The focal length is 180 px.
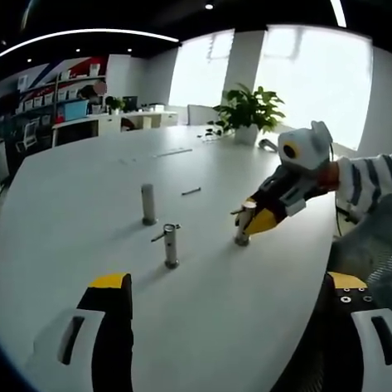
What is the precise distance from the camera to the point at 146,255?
0.745 ft

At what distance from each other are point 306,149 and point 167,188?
11.57 inches

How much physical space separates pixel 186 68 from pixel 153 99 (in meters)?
1.425

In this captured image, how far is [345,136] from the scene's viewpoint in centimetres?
156.7

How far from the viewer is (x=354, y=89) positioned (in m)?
1.234

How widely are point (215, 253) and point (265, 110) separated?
881 mm

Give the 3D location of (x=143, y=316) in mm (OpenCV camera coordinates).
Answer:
(-62, 125, 149)

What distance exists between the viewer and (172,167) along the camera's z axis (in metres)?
0.516

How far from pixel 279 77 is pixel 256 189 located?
8.454 feet

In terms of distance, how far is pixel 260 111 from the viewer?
2.795ft

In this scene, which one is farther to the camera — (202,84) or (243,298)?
(202,84)

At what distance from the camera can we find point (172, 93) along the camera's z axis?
3.824 meters

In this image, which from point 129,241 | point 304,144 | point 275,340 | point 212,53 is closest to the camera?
point 275,340

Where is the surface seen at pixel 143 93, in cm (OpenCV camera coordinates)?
(-177.4, -313.6, 466.5)

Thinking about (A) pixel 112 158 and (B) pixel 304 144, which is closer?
(B) pixel 304 144

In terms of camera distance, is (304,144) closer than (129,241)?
Yes

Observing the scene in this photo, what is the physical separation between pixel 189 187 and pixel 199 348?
0.332 metres

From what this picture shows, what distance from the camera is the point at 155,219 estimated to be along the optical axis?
291 mm

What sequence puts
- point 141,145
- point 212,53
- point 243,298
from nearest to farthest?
point 243,298, point 141,145, point 212,53

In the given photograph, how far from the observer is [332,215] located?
0.345 metres

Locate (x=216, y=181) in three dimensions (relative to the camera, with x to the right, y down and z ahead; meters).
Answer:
(0.053, -0.037, 0.453)

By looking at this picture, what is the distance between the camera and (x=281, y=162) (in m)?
0.262

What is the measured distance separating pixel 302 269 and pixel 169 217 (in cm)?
23.5
